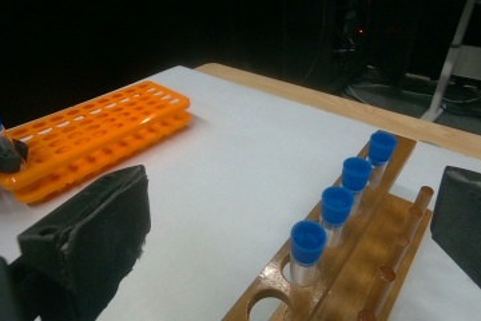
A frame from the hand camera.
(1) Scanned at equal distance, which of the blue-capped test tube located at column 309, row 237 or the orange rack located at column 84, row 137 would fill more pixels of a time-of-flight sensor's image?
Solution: the orange rack
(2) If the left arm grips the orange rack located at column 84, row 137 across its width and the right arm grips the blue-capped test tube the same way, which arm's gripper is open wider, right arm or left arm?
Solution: left arm
